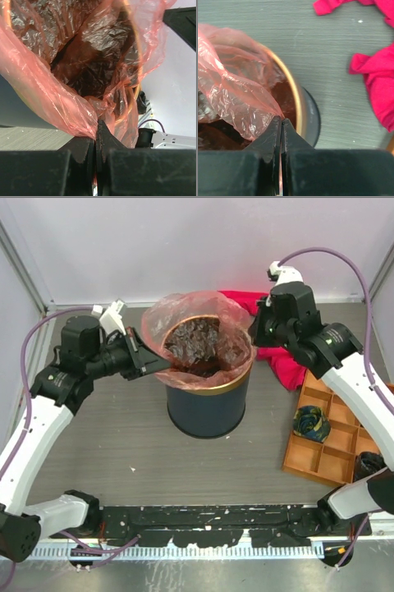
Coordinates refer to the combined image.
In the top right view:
Does the spot at (270, 146) fall at a range of less than 20 cm from the camera? Return JSON.
=> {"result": true}
what depth is the spot at (286, 144) at
Report lengths in centimeters. Return JSON.
=> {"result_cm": 8.8}
How far does the spot at (386, 50) lie from the point of view of this shot, in centimeters? Return JSON.
=> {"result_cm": 42.1}
Determine the distance from the spot at (270, 146) to the spot at (214, 154). Report lengths in centimeters. Return JSON.
=> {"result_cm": 5.2}
Say whether the spot at (322, 101) is located less than 62 cm from the camera that shot this. Return JSON.
=> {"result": true}
